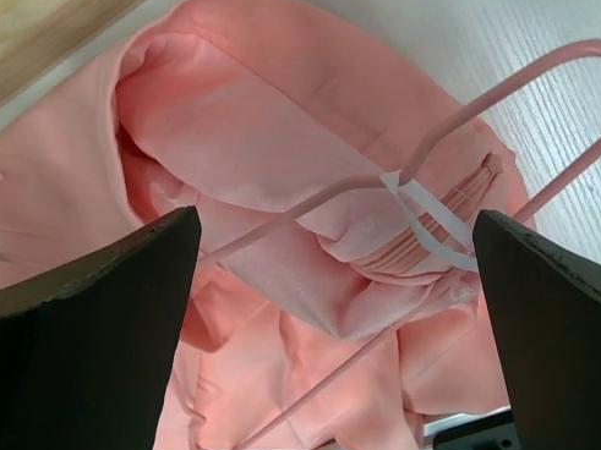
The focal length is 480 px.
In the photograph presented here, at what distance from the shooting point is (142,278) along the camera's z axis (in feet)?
0.385

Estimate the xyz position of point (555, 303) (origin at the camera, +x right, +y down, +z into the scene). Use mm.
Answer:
(53, 16, 97)

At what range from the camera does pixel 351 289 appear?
240 mm

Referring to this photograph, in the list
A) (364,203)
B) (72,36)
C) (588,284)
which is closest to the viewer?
(588,284)

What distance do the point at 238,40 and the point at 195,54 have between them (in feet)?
0.077

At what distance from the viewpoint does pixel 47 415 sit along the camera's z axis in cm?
8.5

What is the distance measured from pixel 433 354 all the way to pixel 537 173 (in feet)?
0.450

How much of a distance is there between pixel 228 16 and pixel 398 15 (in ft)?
0.342

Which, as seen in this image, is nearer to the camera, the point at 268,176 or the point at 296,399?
the point at 268,176

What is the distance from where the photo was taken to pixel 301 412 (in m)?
0.362

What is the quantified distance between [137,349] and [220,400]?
0.904ft

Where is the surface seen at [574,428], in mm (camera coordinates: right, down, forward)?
(54, 40, 92)

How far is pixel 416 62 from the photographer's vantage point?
279 millimetres

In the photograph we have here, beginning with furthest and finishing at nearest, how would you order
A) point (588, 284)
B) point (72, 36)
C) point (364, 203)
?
point (72, 36) > point (364, 203) > point (588, 284)

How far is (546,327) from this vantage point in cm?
10.1

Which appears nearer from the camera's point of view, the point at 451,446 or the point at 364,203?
the point at 364,203

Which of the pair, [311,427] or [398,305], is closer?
[398,305]

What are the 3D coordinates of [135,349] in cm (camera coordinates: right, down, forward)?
(-3.8, 2.8, 11.5)

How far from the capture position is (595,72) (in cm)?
26.2

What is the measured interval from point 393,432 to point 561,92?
0.838 ft

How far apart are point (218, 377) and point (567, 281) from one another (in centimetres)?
31.1

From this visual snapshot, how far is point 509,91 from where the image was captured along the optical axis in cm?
26.5

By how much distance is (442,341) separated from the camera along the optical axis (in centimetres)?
31.8
